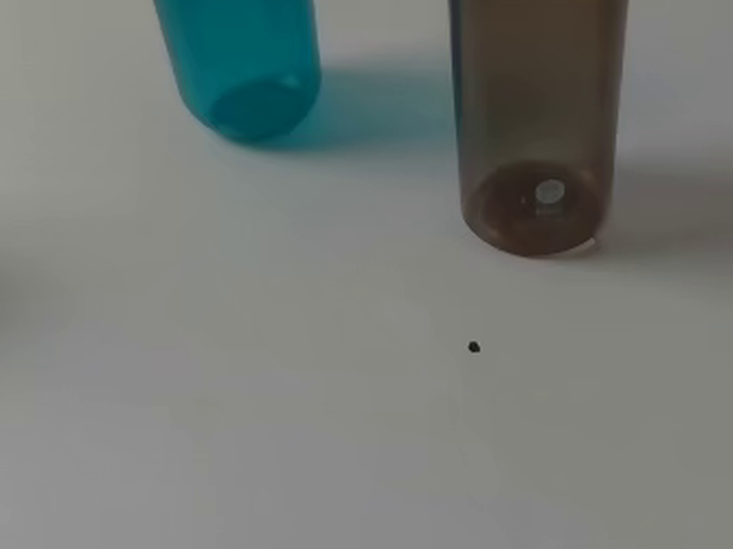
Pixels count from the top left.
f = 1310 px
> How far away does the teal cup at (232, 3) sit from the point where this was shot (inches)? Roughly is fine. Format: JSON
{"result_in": 22}
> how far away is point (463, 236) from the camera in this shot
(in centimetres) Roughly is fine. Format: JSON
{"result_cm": 55}
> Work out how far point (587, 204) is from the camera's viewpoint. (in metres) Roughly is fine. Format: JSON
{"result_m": 0.51}
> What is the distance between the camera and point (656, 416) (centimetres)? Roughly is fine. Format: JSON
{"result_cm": 47}
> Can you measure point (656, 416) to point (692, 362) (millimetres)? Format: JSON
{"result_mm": 31}
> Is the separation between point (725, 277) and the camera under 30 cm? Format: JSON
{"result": false}
